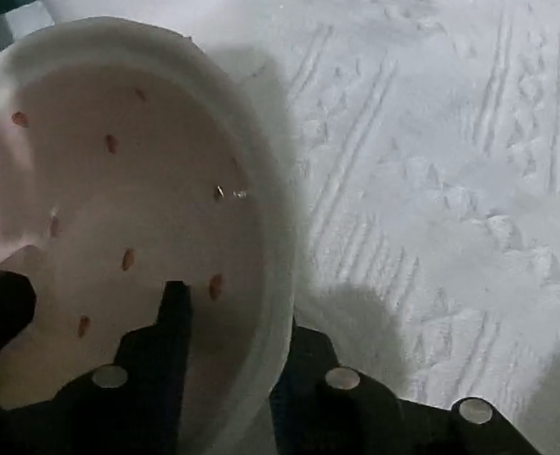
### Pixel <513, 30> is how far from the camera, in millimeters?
159 mm

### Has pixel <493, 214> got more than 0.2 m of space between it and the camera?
no

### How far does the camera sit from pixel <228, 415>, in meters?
0.074 m

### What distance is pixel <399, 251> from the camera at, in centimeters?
13.4 cm

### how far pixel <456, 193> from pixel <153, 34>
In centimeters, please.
10.5 cm

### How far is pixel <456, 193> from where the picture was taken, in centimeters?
13.8 cm

